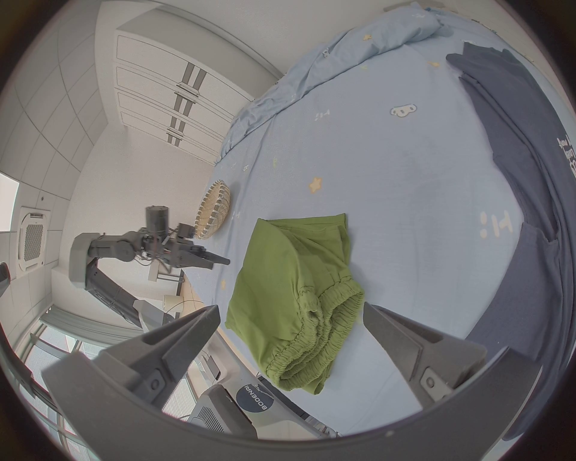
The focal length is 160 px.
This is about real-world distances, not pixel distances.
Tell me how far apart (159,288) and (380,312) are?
3.927m

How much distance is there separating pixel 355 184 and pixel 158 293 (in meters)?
3.937

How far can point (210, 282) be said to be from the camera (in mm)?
566

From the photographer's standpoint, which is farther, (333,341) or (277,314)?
(277,314)

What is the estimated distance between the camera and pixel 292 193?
36.3cm

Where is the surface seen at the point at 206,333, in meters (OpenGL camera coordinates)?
(-0.045, -0.057, -0.072)

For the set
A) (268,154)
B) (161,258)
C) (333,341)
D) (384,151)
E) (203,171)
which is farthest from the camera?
(203,171)

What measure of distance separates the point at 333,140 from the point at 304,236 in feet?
0.764

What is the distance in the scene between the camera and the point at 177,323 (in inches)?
2.34

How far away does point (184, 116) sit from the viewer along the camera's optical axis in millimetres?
1283

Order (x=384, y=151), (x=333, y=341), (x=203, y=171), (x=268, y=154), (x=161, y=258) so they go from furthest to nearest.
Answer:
(x=203, y=171) → (x=268, y=154) → (x=161, y=258) → (x=384, y=151) → (x=333, y=341)

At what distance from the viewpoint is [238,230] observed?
1.677ft

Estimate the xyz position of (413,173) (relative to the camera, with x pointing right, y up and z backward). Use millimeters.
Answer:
(185, 84, -180)

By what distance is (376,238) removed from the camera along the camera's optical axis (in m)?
0.201

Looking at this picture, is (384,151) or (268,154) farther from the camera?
(268,154)

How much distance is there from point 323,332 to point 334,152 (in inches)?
13.09

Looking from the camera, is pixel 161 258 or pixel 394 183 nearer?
pixel 394 183

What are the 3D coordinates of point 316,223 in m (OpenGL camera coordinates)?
(0.054, 0.014, -0.277)

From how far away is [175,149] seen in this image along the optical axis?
2.004 metres

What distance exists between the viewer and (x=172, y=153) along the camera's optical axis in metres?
2.016

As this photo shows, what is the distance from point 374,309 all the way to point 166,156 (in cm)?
307.9

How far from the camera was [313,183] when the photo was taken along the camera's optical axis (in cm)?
32.4

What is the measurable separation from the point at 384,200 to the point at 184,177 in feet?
9.806
